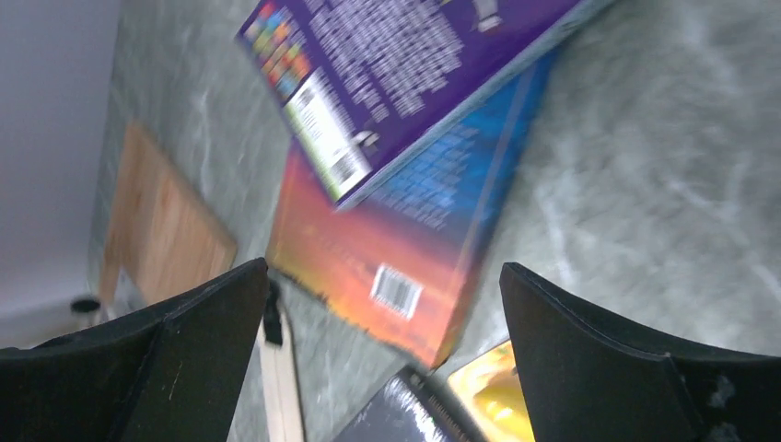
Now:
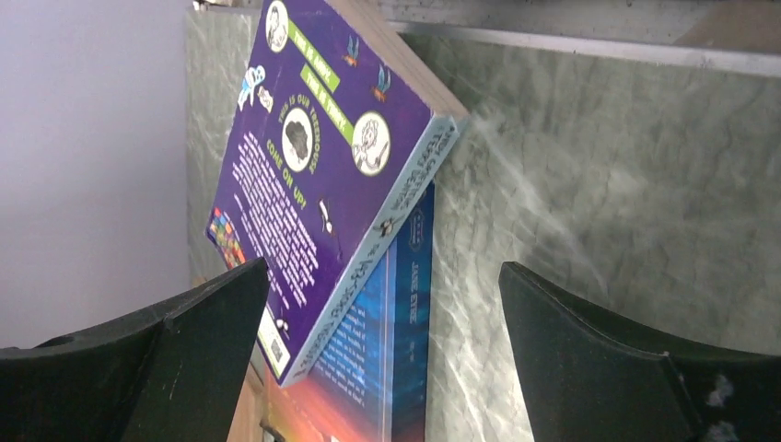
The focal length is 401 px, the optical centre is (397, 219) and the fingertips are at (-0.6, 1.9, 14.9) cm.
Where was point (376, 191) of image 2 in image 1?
out of view
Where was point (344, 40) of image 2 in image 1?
out of view
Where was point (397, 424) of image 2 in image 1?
[480, 244]
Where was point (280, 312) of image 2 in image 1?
[366, 125]
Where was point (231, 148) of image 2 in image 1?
out of view
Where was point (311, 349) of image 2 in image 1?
[395, 167]
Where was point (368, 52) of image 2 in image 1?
out of view
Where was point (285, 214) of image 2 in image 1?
[411, 8]
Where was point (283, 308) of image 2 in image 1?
[371, 121]
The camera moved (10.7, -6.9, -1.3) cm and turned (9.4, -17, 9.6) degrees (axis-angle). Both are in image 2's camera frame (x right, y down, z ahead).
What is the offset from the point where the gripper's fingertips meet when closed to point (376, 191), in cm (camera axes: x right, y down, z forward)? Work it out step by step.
In image 1: out of view, so can't triangulate
Depth ≈ 15.2 cm
Right of the camera = (x − centre x) × depth ÷ focal length = (376 − 397) × 15.2 ÷ 401 = -0.8 cm
Down from the camera = (y − centre y) × depth ÷ focal length = (191 − 219) × 15.2 ÷ 401 = -1.1 cm
From the fingertips = (right, down, depth) − fingertips = (-0.8, -1.1, 15.2) − (-0.6, 1.9, 14.9) = (-0.2, -3.0, 0.3) cm
If I closed now, would that point be between the fingertips? no
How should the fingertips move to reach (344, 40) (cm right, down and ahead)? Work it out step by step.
In image 1: out of view, so can't triangulate
Depth ≈ 15.5 cm
Right of the camera = (x − centre x) × depth ÷ focal length = (344 − 397) × 15.5 ÷ 401 = -2.0 cm
Down from the camera = (y − centre y) × depth ÷ focal length = (40 − 219) × 15.5 ÷ 401 = -6.9 cm
From the fingertips = (right, down, depth) − fingertips = (-2.0, -6.9, 15.5) − (-0.6, 1.9, 14.9) = (-1.4, -8.8, 0.6) cm
If I closed now, would that point be between the fingertips? no
